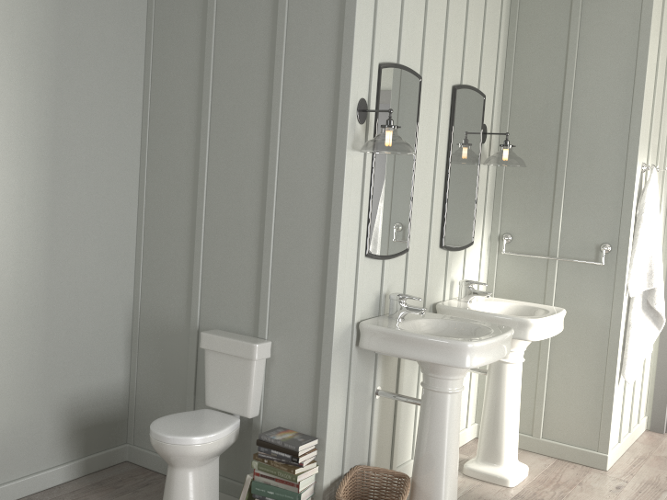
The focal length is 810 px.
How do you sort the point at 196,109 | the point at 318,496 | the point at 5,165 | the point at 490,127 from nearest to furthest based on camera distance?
the point at 5,165, the point at 318,496, the point at 196,109, the point at 490,127

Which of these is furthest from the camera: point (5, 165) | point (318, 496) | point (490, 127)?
point (490, 127)

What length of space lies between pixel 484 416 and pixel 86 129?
8.19 feet

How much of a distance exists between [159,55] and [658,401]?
3.83m

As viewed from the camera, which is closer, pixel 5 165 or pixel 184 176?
pixel 5 165

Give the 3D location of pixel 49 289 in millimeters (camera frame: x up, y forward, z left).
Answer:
(-182, 3570, 1282)

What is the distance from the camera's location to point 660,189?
203 inches

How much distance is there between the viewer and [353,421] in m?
3.69

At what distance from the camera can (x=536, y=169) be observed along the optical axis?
4.78 m

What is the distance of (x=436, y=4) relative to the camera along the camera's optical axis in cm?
396

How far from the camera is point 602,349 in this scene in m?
4.64

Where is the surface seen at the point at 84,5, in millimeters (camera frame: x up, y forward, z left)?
(1104, 3564, 1122)

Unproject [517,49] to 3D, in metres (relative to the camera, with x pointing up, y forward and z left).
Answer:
(1.16, 4.79, -1.05)

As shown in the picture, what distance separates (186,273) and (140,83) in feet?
3.17

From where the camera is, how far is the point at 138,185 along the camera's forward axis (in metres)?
3.98

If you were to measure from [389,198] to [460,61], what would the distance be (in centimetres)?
101

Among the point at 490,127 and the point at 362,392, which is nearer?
the point at 362,392

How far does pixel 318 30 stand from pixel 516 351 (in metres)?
1.95

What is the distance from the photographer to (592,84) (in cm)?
460

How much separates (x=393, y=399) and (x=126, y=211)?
5.13ft

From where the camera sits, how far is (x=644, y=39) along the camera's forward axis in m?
4.45

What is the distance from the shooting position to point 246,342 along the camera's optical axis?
139 inches

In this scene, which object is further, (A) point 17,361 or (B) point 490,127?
(B) point 490,127
